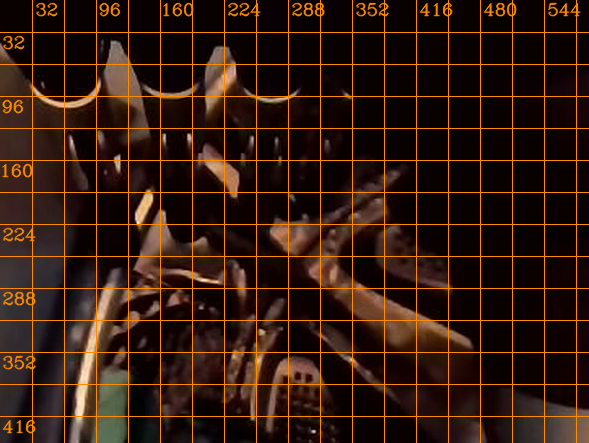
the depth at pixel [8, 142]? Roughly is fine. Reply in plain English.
I'd say 17 cm.
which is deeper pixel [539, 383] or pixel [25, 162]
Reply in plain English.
That's pixel [25, 162].
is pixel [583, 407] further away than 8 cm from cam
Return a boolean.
True
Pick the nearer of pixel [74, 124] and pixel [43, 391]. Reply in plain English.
It looks like pixel [74, 124] is nearer.
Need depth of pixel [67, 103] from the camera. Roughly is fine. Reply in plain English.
Maybe 11 cm.
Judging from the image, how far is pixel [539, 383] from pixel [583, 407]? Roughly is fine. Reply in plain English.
roughly 1 cm
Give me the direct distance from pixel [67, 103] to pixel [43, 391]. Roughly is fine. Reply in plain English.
Straight line: 9 cm.
